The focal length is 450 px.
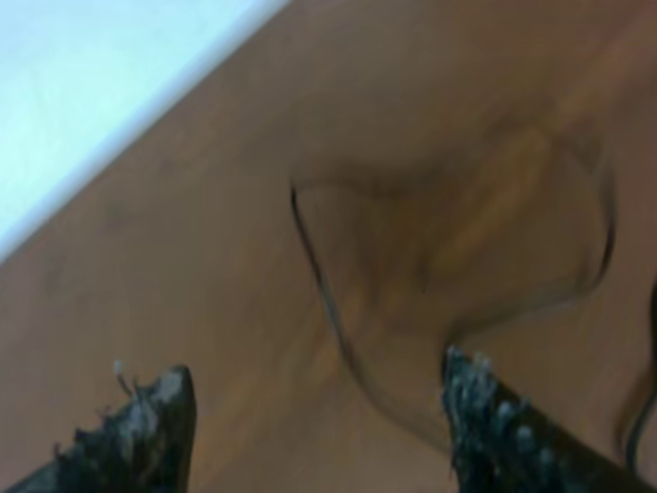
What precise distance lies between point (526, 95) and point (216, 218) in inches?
10.42

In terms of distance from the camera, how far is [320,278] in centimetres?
33.1

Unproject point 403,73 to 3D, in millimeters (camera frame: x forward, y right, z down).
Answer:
(380, 63, -147)

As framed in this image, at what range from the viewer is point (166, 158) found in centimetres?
43.9

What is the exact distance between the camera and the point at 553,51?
0.339m

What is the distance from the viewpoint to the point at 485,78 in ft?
1.147

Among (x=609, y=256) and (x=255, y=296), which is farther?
(x=255, y=296)

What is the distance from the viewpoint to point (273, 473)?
289 mm

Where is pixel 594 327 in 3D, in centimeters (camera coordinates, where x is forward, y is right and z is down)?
(26.1, 15.3, 4.7)

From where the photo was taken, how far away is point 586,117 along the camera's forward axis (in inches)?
12.22

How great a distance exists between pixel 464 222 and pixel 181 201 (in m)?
0.252

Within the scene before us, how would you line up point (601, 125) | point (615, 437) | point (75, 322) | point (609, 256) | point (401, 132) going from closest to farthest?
point (615, 437) < point (609, 256) < point (601, 125) < point (401, 132) < point (75, 322)

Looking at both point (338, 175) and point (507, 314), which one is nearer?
point (507, 314)

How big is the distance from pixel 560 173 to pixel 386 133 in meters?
0.130

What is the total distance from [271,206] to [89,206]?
0.710 ft

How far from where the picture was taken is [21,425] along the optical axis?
37.2 centimetres

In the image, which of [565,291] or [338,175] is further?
[338,175]

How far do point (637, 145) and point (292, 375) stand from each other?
0.272 metres

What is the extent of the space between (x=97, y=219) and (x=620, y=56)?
1.532 ft

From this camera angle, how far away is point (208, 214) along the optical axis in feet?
1.286

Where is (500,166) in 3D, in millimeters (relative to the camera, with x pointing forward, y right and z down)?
(318, 121, -56)

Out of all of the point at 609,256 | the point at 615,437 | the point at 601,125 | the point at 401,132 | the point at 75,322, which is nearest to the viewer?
the point at 615,437

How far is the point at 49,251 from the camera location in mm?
444
